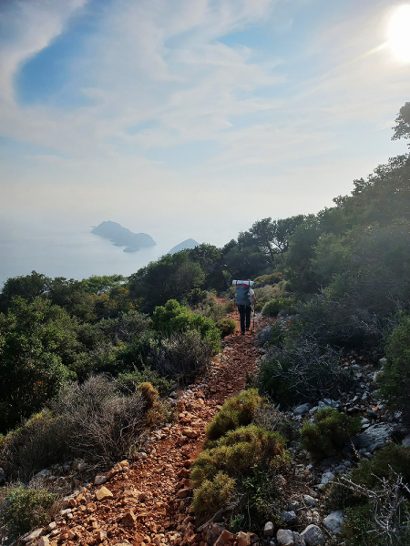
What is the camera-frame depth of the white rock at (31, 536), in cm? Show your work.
Edge pixels: (20, 542), (45, 528)
Actual size parallel to the image plane ≈ 28.7 cm
Size in the image = √((45 - 20)² + (542 - 528)²) = 29 px
Focal length ≈ 310 px
Distance from the camera = focal length · actual size / size in the image = 310 · 28.7 / 29 = 306.8 cm
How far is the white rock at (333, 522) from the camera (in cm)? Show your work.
Edge pixels: (335, 511), (335, 533)
Actual size parallel to the image plane ≈ 18.8 cm
Size in the image = 533 - 511 = 22 px
Distance from the camera = focal length · actual size / size in the image = 310 · 18.8 / 22 = 264.9 cm
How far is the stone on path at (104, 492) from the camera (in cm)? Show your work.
Edge pixels: (95, 498), (112, 493)
Actual size parallel to the image plane ≈ 20.2 cm
Size in the image = √((112 - 95)² + (498 - 493)²) = 18 px
Distance from the camera = focal length · actual size / size in the image = 310 · 20.2 / 18 = 347.9 cm
